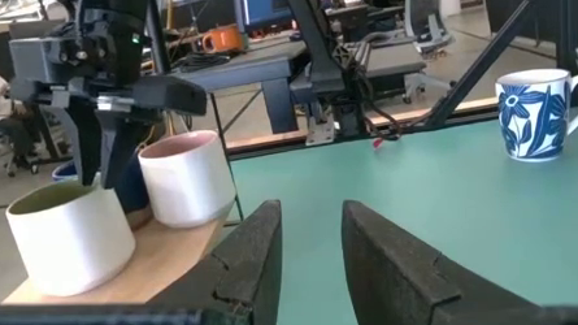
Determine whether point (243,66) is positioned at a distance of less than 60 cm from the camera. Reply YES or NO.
NO

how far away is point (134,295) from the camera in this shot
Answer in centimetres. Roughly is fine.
37

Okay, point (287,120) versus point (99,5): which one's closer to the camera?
point (99,5)

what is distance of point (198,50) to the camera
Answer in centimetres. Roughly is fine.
133

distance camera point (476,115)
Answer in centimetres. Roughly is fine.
76

